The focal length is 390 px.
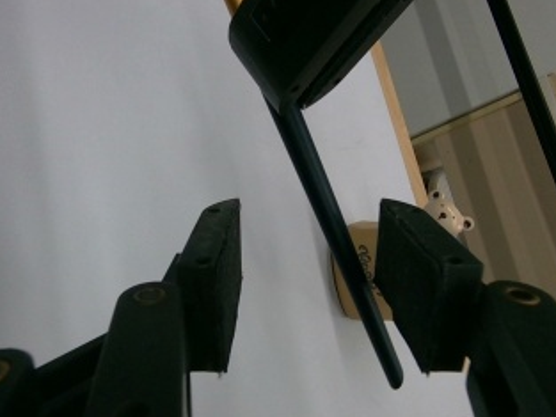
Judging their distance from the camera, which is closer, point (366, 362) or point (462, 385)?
point (366, 362)

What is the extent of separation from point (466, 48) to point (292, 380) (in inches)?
56.75

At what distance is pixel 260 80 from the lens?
9.6 cm

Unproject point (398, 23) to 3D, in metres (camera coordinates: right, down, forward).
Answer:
(0.469, -0.717, 1.490)

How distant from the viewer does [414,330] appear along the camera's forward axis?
84mm

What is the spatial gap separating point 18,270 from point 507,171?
1476 mm

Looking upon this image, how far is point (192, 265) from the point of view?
71 mm

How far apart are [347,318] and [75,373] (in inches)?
10.39

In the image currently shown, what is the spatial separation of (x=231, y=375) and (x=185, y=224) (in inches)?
3.51

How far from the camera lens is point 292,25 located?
3.34 inches

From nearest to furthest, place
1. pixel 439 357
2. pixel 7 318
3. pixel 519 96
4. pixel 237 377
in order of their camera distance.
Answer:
pixel 439 357 < pixel 7 318 < pixel 237 377 < pixel 519 96

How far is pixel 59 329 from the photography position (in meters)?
0.164

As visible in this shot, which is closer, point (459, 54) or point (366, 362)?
point (366, 362)

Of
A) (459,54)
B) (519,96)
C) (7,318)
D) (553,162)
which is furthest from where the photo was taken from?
(459,54)

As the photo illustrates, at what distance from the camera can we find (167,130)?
236 millimetres

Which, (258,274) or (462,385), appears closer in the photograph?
(258,274)

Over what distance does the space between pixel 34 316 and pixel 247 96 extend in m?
0.208

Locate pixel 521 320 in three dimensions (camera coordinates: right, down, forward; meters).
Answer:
(0.039, 0.018, 0.061)

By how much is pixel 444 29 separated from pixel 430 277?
61.95 inches

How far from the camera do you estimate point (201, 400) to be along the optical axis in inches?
7.83

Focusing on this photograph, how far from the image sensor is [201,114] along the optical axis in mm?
260

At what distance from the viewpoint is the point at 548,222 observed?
1249mm

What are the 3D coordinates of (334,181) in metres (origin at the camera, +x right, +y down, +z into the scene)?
(0.052, -0.024, 0.352)
